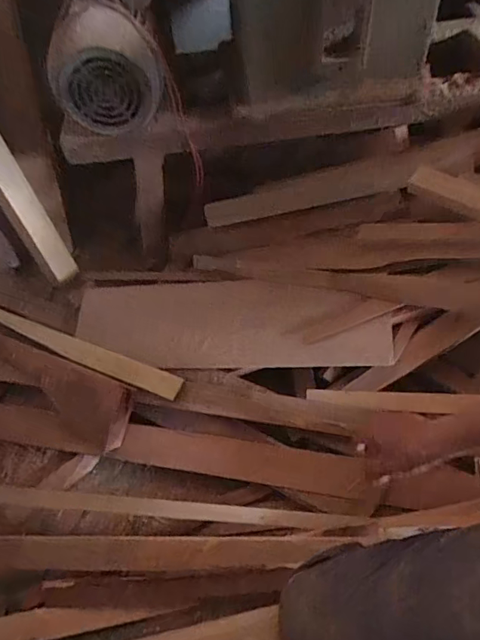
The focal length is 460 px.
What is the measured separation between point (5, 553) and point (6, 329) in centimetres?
42.9

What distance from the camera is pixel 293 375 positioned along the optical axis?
0.778 m

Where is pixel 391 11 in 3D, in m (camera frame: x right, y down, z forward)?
(0.265, -0.539, 0.804)

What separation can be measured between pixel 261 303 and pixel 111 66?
0.432 metres

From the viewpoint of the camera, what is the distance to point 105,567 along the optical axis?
0.658 m

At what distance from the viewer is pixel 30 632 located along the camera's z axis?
658mm

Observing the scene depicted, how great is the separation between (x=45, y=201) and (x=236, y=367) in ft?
2.006

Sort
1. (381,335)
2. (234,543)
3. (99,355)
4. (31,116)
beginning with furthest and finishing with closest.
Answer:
(31,116) → (99,355) → (381,335) → (234,543)

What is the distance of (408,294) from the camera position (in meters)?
0.767

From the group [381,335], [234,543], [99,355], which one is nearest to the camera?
[234,543]

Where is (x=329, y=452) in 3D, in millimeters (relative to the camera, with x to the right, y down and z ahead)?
(141, 209, 728)

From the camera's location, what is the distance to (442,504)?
0.635 metres

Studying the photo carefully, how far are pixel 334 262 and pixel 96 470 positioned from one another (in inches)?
21.22

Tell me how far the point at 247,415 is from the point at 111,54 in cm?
58.1

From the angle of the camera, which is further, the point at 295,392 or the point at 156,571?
the point at 295,392

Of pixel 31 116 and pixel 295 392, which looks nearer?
pixel 295 392

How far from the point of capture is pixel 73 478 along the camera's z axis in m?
0.773

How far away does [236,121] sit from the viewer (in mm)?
795

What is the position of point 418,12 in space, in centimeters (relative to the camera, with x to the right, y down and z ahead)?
(31.2, -53.6, 80.3)

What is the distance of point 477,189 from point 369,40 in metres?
0.402

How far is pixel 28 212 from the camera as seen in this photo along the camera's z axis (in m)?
0.944

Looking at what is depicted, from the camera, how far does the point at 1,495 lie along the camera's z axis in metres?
0.697
